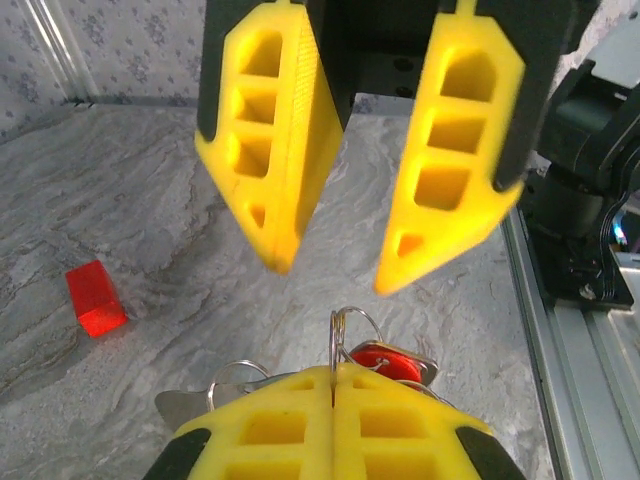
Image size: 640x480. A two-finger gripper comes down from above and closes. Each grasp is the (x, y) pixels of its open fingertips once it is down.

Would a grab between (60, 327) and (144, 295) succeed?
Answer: Yes

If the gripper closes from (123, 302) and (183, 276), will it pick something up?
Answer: No

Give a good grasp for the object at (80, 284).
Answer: [[69, 317], [130, 289]]

